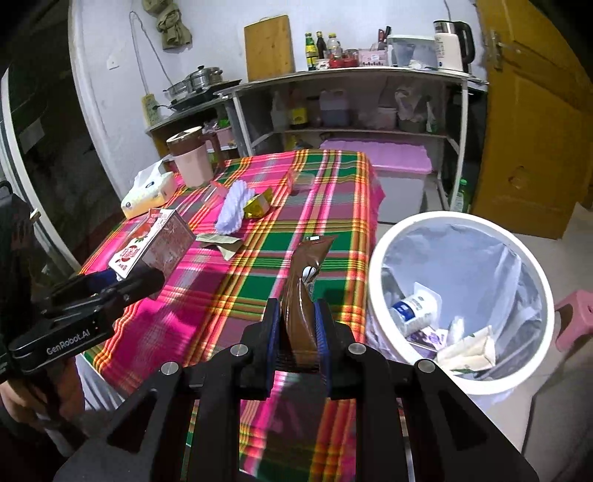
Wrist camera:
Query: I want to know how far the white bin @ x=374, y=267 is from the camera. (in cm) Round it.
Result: 22
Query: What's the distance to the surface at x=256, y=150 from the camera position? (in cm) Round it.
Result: 114
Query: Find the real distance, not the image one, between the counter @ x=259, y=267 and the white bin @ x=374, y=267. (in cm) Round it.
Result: 13
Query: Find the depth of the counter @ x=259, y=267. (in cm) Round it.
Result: 27
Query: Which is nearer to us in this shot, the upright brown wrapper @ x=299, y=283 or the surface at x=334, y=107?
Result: upright brown wrapper @ x=299, y=283
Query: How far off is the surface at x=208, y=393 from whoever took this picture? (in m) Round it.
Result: 0.06
